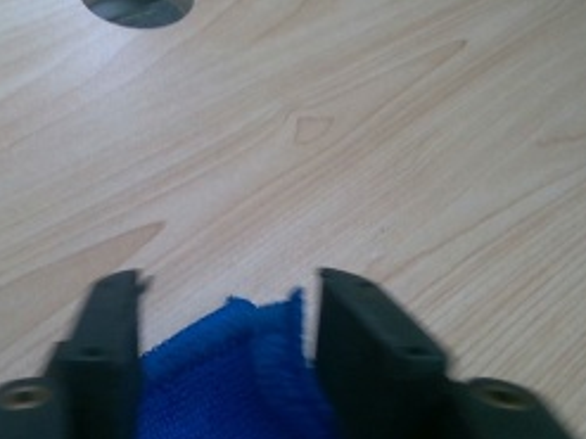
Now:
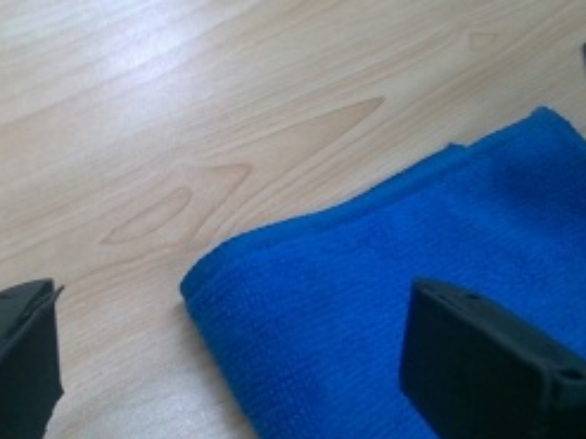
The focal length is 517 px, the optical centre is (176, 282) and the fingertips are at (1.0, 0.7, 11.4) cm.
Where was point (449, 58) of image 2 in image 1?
[265, 156]
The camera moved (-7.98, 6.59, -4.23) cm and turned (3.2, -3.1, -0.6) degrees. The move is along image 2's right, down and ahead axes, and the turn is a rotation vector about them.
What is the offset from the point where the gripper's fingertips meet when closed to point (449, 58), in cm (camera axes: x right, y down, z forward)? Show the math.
In image 1: (265, 156)
Lens distortion: small
Without the rotation = (265, 156) rotated by (-3.2, 3.1, 0.6) degrees = (294, 186)
Disparity in x = 294 - 449 = -155 px
Pixels from centre = 294 - 176 = 118 px
Depth = (focal length × move right - pixels from centre × move ahead) / disparity = (517 × (-7.98) - 118 × (-4.23)) / (-155) = (-4125.66 - (-499.14)) / (-155) = -3626.52 / (-155) = 23.4 cm
Right of the camera ≈ 12.5 cm
Down from the camera ≈ -10.3 cm
From the fingertips = (right, down, depth) - fingertips = (12.5, -10.3, 23.4) - (1.0, 0.7, 11.4) = (11.5, -11.0, 12.0) cm
Would the fingertips close on that exact spot? no
